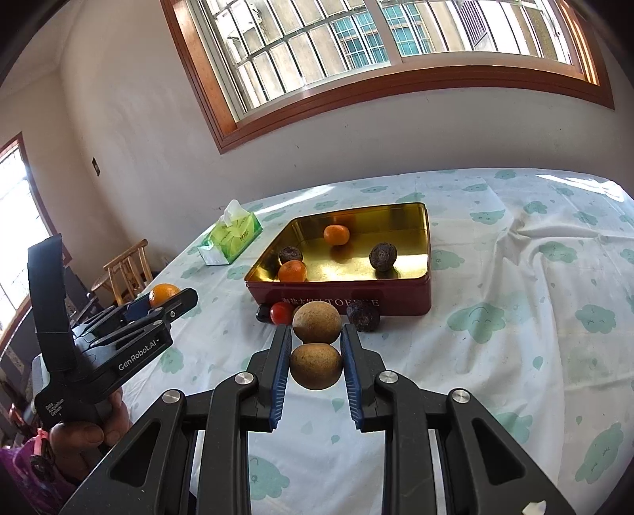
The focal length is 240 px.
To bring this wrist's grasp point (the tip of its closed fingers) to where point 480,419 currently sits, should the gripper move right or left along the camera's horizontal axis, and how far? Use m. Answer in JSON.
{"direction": "right", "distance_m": 0.049}

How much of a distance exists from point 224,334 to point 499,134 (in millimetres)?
811

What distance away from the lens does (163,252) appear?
180.6 cm

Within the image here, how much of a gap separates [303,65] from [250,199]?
641mm

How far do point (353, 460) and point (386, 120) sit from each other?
0.76 m

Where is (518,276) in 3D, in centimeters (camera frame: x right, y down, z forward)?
(24.0, 0.8, 21.5)

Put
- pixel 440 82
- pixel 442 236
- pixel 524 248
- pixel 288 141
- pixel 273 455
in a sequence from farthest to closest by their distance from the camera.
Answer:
pixel 288 141, pixel 440 82, pixel 442 236, pixel 524 248, pixel 273 455

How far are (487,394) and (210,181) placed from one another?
124.4 cm

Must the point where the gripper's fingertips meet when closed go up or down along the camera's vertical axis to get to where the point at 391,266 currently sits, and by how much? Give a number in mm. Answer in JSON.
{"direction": "up", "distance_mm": 41}

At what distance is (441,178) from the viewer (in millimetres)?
499

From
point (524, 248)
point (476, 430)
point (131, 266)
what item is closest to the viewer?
point (476, 430)

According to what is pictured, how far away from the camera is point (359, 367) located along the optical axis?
0.277 ft

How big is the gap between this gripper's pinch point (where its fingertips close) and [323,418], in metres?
0.11

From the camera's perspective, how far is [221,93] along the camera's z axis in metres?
0.79

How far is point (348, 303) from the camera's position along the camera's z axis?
0.27 m

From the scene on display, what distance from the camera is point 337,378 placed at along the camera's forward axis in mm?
104

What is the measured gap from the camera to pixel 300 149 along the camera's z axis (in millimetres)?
778

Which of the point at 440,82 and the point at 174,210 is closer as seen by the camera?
the point at 440,82

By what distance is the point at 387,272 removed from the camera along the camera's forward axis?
0.31 m

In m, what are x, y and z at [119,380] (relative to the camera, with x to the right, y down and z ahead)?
(-0.119, 0.067, 0.100)

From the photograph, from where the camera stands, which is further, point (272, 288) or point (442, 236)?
point (442, 236)

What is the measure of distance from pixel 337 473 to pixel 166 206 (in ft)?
5.52

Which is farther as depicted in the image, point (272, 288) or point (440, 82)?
point (440, 82)

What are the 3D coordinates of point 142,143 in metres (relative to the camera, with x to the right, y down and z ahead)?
(-1.065, -0.777, 1.060)

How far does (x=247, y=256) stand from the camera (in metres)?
0.50

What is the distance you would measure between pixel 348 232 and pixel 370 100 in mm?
479

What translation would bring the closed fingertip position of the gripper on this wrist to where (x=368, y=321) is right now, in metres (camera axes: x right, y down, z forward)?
(0.053, 0.016, 0.111)
